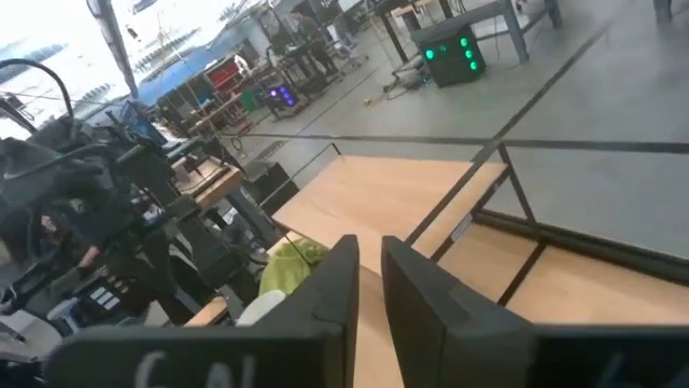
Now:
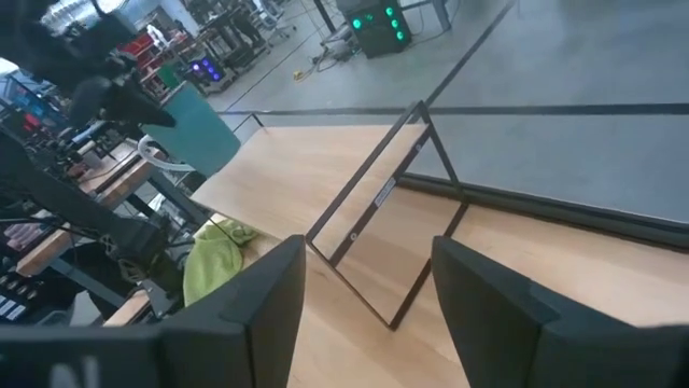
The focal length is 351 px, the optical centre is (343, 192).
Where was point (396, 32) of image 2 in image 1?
[470, 63]
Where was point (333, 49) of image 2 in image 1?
[404, 78]
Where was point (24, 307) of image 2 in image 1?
[118, 300]
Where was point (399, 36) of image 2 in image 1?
[473, 66]
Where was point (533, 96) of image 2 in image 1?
[621, 131]
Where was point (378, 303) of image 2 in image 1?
hidden
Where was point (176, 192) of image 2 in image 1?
[252, 209]
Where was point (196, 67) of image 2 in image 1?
[273, 93]
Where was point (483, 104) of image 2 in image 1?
[562, 137]
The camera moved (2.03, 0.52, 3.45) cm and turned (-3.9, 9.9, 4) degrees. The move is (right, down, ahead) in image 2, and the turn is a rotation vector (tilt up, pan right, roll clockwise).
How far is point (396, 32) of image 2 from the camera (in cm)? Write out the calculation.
Match in image 1: (470, 63)
Lens distortion: small
Without the rotation = (470, 63) rotated by (3.9, -9.9, -4) degrees = (398, 35)
Parallax in y = 35 - 32 = 3 px, too small to triangulate
Depth by eye ≈ 322.8 cm
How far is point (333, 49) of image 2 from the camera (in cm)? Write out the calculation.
Match in image 1: (404, 78)
Lens distortion: small
Without the rotation = (404, 78) rotated by (3.9, -9.9, -4) degrees = (335, 51)
Parallax in x = 335 - 333 = 2 px, too small to triangulate
Depth by eye ≈ 386.2 cm
